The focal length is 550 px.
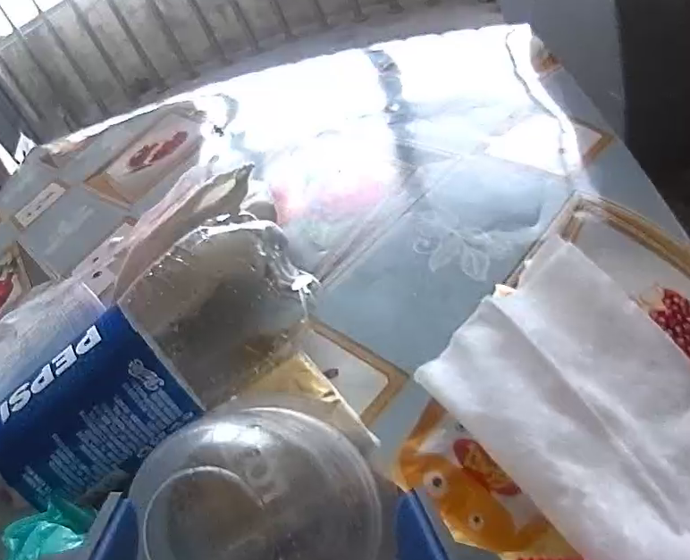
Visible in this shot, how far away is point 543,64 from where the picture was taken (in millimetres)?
372

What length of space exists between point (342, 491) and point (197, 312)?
9.7 centimetres

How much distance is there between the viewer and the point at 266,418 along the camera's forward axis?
157mm

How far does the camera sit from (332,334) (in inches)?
9.62

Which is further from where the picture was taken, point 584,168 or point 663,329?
point 584,168

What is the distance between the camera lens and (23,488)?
0.550ft

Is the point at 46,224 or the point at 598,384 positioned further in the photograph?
the point at 46,224

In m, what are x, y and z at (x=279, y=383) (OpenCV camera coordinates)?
(-0.023, 0.037, 0.194)

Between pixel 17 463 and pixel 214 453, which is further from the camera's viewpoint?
pixel 17 463

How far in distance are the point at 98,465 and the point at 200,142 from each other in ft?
1.05

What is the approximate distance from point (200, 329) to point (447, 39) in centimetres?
36.1

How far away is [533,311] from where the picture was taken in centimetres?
18.0

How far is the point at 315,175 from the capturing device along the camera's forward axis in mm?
343

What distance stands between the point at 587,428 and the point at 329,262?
0.16 metres

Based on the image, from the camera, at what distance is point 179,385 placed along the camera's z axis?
19.1 centimetres

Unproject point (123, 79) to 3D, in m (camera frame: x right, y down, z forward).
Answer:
(-0.912, -0.902, 2.136)

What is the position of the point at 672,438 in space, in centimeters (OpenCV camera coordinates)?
(10.4, 4.4, 14.4)

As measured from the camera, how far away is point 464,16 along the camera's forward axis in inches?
71.00

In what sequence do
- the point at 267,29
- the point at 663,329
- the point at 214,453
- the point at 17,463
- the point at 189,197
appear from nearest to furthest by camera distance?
the point at 214,453
the point at 17,463
the point at 663,329
the point at 189,197
the point at 267,29

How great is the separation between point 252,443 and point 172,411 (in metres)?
0.06

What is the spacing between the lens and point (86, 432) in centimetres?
17.7

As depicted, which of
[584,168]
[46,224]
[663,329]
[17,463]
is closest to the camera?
[17,463]

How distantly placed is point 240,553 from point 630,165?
27.1cm
